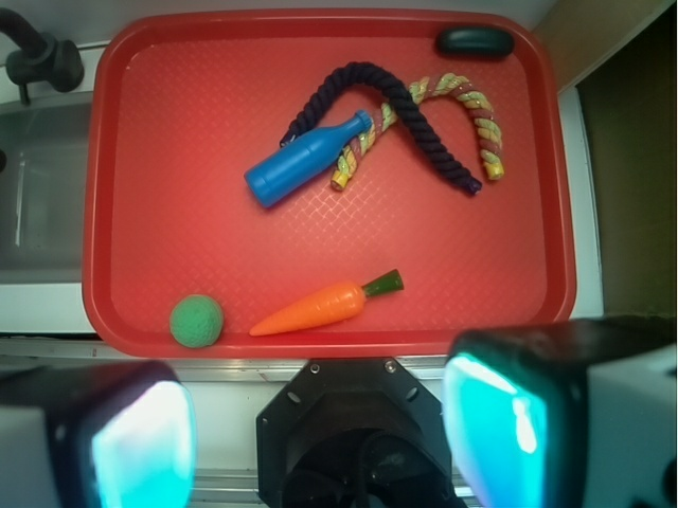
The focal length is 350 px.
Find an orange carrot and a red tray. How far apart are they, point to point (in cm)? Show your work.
Orange carrot: pixel (318, 308), depth: about 26.1 cm
Red tray: pixel (160, 211), depth: about 28.1 cm
Gap across the image: about 14.9 cm
Depth gap = 28.1 - 26.1 = 2.0 cm
Distance = sqrt(gap across the image^2 + depth gap^2) = sqrt(14.9^2 + 2.0^2) = 15.0 cm
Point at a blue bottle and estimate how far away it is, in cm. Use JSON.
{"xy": [304, 161], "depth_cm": 25.9}
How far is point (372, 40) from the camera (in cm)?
30.0
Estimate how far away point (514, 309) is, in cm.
28.4
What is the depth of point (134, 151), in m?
0.284
